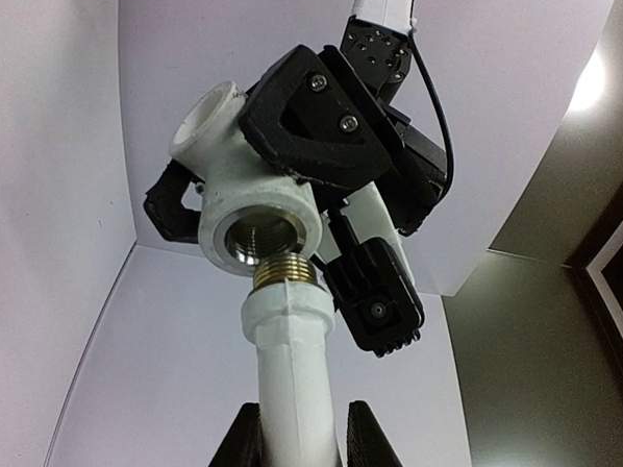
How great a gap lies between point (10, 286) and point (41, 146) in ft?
0.690

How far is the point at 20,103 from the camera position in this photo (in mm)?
347

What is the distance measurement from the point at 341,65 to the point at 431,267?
0.917 meters

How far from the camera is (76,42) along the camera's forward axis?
1.426ft

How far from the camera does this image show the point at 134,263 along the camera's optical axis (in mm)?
905

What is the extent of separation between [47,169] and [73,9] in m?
0.256

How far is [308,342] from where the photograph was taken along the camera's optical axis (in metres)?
0.093

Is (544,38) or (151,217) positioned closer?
(151,217)

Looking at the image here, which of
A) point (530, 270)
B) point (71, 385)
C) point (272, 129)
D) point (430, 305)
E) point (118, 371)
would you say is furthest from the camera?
point (530, 270)

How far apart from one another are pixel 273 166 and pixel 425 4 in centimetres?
63.5

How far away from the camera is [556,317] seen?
3.875ft

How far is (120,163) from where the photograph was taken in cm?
72.5

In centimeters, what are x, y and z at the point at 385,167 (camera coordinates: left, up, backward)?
(-3.1, 2.8, -14.8)

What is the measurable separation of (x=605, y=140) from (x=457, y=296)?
2.822ft

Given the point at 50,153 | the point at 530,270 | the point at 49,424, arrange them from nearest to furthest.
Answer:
the point at 50,153 < the point at 49,424 < the point at 530,270

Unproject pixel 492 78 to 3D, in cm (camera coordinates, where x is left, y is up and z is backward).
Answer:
(-37.2, 31.7, -62.8)

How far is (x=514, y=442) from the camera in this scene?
763 mm

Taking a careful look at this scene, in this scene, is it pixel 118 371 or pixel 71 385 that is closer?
pixel 71 385

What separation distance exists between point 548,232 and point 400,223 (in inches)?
57.24

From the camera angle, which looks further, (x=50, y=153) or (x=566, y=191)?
(x=566, y=191)

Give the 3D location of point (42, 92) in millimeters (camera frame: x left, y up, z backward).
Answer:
(388, 205, -390)

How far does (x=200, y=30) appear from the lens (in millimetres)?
585

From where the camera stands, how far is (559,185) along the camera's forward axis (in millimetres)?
1172
